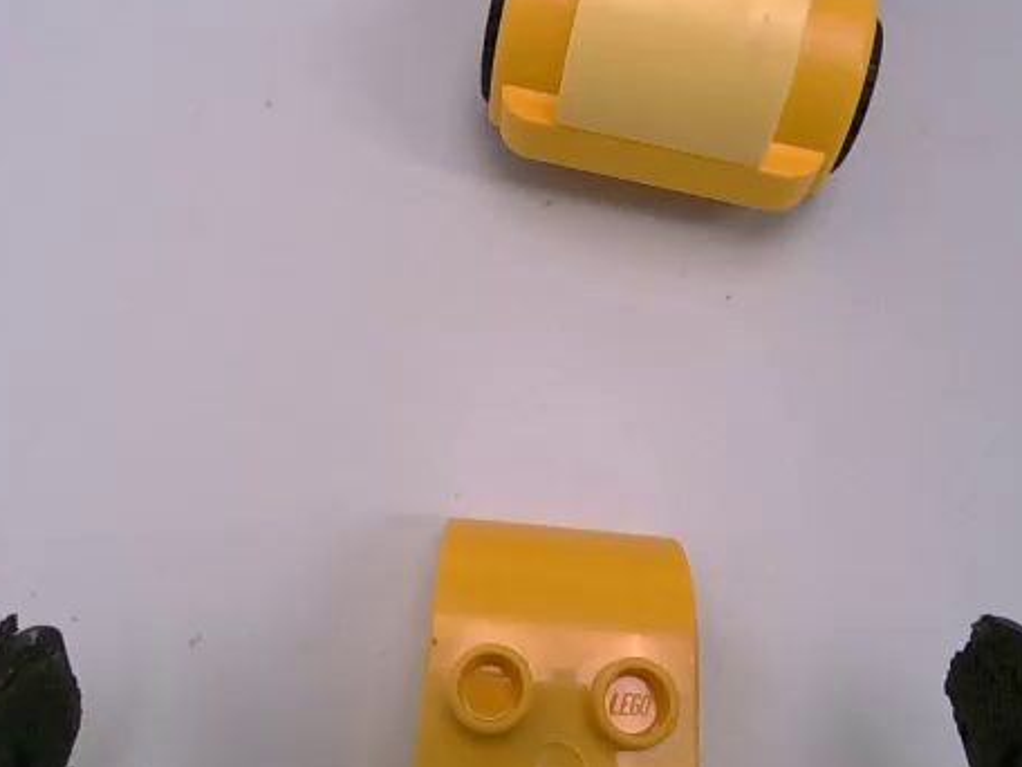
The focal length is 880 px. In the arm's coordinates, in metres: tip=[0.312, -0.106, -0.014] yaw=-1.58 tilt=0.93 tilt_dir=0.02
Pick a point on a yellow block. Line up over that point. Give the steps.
Yellow block: pixel (556, 752)
Going straight down, the gripper lands at: (498, 676)
Error right in the image ≈ 0.006 m
Error up in the image ≈ -0.008 m
Image right, in the arm's axes = (cos(yaw), sin(yaw)) = (cos(-1.58), sin(-1.58)) = (-0.009, -1.000)
Image up, in the arm's axes = (-sin(yaw), cos(yaw)) = (1.000, -0.009)
Move = error right × image right + error up × image up = 0.006 × (-0.009, -1.000) + (-0.008) × (1.000, -0.009) = (-0.008, -0.006) m
New position = tip + move = (0.312, -0.106) + (-0.008, -0.006) = (0.304, -0.112) m
Length of the move = √((-0.008)² + (-0.006)²) = 0.010 m
Already lined up (within 0.02 m)? 0.010 < 0.02, so yes
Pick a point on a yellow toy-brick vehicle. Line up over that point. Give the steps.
Yellow toy-brick vehicle: pixel (686, 34)
Going straight down, the gripper lands at: (498, 676)
Error right in the image ≈ 0.027 m
Error up in the image ≈ 0.082 m
Image right, in the arm's axes = (cos(yaw), sin(yaw)) = (cos(-1.58), sin(-1.58)) = (-0.009, -1.000)
Image up, in the arm's axes = (-sin(yaw), cos(yaw)) = (1.000, -0.009)
Move = error right × image right + error up × image up = 0.027 × (-0.009, -1.000) + 0.082 × (1.000, -0.009) = (0.082, -0.028) m
New position = tip + move = (0.312, -0.106) + (0.082, -0.028) = (0.394, -0.134) m
Length of the move = √(0.082² + (-0.028)²) = 0.087 m
Already lined up (within 0.02 m)? 0.087 ≥ 0.02, so no
